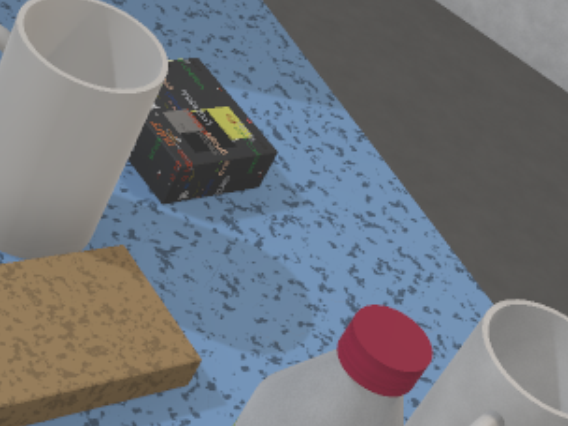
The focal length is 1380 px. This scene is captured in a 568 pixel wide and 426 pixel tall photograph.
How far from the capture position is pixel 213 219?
760 mm

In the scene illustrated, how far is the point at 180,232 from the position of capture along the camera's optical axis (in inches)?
29.11

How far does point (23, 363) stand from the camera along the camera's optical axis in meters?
0.596

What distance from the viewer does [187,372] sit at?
2.122 feet

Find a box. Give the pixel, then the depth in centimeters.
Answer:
[30,340], 60.8 centimeters

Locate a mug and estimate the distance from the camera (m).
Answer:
(47, 120), 0.623 m

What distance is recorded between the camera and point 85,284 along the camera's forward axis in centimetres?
64.9

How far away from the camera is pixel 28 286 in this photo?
0.632 meters

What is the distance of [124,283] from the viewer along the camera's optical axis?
2.169 ft

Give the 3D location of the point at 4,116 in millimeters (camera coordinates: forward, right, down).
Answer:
(635, -130, -45)

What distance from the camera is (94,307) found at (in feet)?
2.100
